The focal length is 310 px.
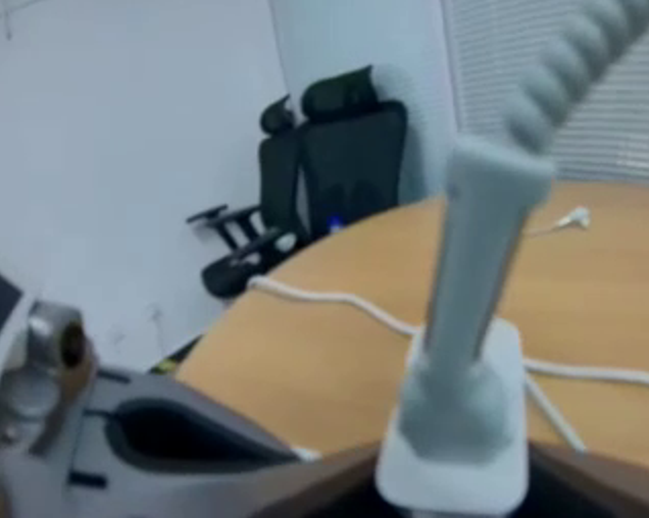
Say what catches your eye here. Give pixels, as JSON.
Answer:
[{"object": "charger", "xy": [454, 443]}]

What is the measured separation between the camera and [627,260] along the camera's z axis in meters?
0.236

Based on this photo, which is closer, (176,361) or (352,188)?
(352,188)

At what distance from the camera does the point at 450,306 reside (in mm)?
66

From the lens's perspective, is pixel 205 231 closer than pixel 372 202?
No

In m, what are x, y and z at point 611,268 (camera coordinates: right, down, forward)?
(0.305, 0.003, 0.236)

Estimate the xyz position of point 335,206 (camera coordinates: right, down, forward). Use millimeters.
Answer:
(40, -206, 1266)

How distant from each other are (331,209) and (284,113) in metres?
0.664

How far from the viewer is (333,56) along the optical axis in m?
1.283

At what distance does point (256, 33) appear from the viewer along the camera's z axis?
1.658 m

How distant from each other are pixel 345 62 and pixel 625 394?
1.443 m

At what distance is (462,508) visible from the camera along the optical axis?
62 millimetres

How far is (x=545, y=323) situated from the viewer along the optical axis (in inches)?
8.12

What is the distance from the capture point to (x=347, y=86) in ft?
3.629

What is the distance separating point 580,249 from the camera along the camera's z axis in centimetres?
29.0

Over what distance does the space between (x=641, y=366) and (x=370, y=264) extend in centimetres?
35.2

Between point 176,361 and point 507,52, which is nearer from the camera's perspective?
point 507,52

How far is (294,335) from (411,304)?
12.4 cm
